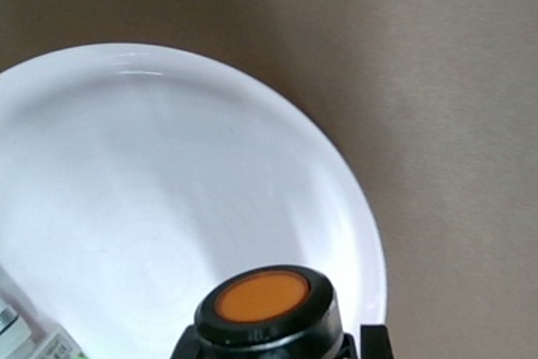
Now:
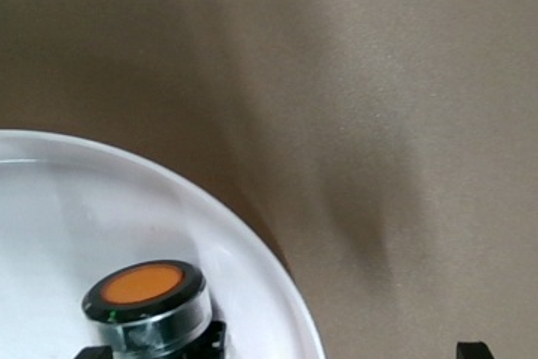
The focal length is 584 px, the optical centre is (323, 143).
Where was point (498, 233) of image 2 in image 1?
[534, 135]
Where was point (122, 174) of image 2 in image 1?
[206, 83]
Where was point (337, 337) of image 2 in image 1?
[390, 226]
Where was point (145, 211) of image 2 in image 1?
[225, 115]
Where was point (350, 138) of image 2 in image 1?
[399, 50]
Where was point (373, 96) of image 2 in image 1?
[419, 12]
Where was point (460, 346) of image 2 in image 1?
on the gripper
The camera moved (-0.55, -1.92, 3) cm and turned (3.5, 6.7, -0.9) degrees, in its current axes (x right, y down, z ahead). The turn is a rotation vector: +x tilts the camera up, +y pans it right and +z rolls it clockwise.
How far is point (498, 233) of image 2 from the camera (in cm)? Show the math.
Match in image 1: (534, 135)
Lens distortion: small
With the camera's turn undone = (534, 135) rotated by (-3.5, -6.7, 0.9) degrees = (460, 173)
Disparity in y = 173 - 233 = -60 px
Pixels from centre = 173 - 143 = 30 px
Depth = (focal length * move down - pixels from centre * move ahead) / disparity = (584 * (-1.92) - 30 * 3) / (-60) = (-1121.28 - 90) / (-60) = -1211.28 / (-60) = 20.2 cm
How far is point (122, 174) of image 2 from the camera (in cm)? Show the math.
Match in image 1: (206, 83)
Lens distortion: small
With the camera's turn undone = (206, 83) rotated by (-3.5, -6.7, 0.9) degrees = (134, 115)
Disparity in y = 115 - 174 = -59 px
Pixels from centre = 115 - 143 = -28 px
Depth = (focal length * move down - pixels from centre * move ahead) / disparity = (584 * (-1.92) - (-28) * 3) / (-59) = (-1121.28 - (-84)) / (-59) = -1037.28 / (-59) = 17.6 cm
